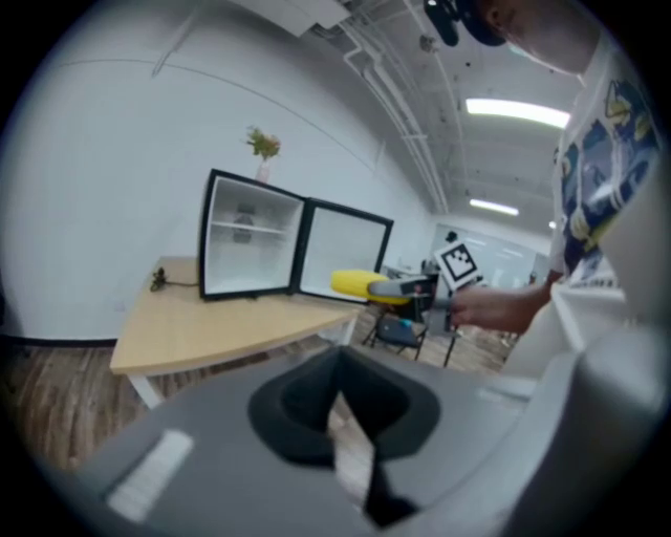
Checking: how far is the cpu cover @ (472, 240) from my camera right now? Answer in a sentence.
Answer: I don't see any cpu cover in this image.
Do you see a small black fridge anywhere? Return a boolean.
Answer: True
